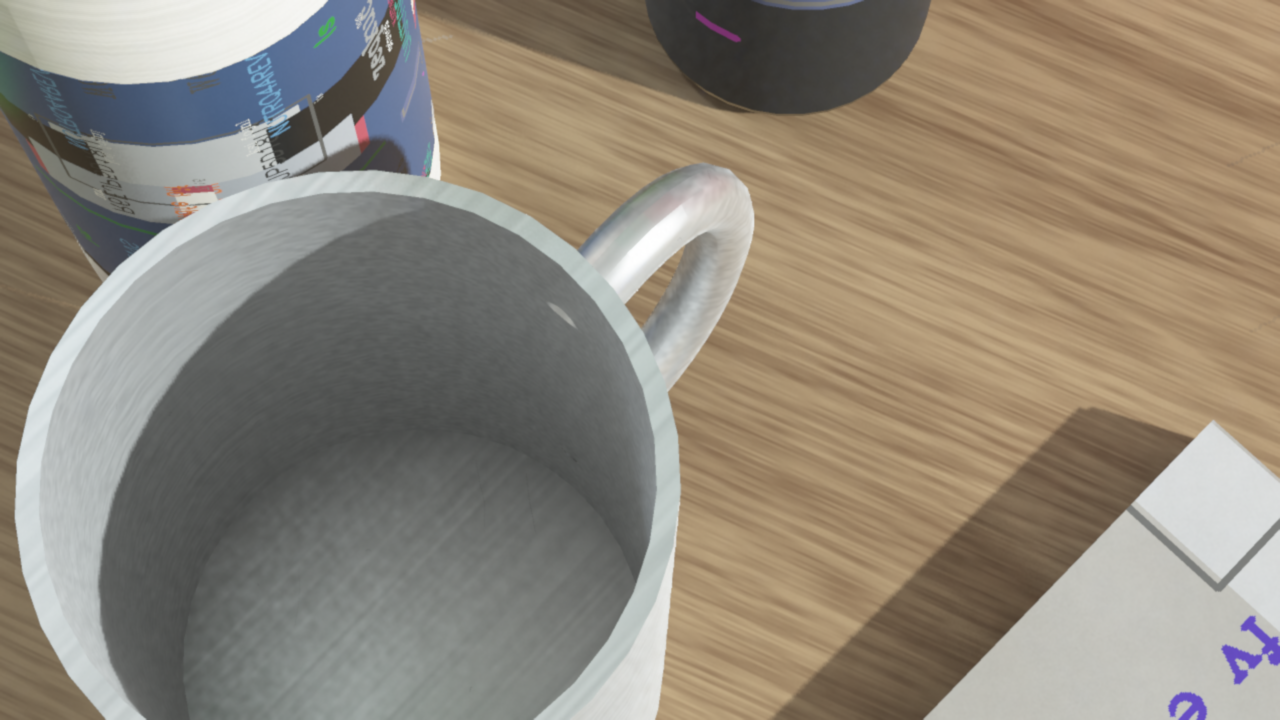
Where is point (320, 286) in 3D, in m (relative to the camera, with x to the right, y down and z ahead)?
(-0.046, -0.011, 0.347)

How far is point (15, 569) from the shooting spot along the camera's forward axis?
0.413 metres

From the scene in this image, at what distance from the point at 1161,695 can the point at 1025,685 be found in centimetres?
2.2

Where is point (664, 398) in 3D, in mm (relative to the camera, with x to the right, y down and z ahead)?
(3, 5, 307)

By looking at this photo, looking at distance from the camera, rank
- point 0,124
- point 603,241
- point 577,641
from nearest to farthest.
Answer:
point 603,241
point 577,641
point 0,124

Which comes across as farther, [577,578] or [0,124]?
[0,124]

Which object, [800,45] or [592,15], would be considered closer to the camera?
[800,45]

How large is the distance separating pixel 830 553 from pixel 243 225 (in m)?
0.139

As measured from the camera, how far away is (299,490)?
1.357ft

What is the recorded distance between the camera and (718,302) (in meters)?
0.383

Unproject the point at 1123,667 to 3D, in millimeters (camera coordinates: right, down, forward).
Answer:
(80, 51, 397)

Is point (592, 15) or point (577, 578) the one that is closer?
point (577, 578)

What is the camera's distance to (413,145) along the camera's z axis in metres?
0.399

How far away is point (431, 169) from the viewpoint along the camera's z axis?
16.63 inches

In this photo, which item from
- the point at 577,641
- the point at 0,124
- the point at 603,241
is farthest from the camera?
the point at 0,124

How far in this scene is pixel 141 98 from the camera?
32.7cm

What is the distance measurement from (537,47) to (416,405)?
0.262 feet

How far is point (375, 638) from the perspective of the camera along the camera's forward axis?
0.405 meters

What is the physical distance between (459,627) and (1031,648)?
3.77 inches

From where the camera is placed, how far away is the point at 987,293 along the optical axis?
16.96 inches

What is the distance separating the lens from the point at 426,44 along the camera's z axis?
446mm

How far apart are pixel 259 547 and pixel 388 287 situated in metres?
0.079

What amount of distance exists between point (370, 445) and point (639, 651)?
0.389 feet
